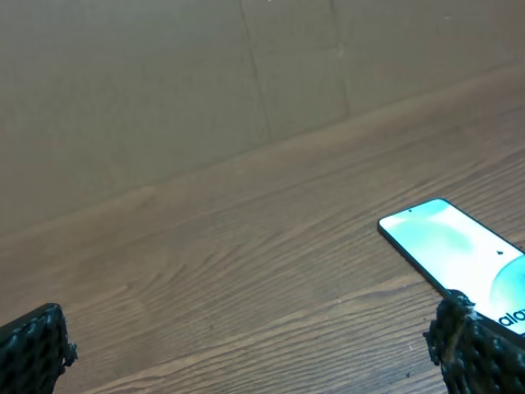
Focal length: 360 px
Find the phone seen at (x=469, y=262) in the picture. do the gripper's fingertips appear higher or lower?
The gripper's fingertips are lower in the picture.

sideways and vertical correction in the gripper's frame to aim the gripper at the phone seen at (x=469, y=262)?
Shift 18.8 cm to the right and 10.1 cm down.

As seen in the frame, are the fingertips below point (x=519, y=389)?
No.

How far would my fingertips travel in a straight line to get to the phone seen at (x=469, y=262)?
I estimate 27.0 cm.

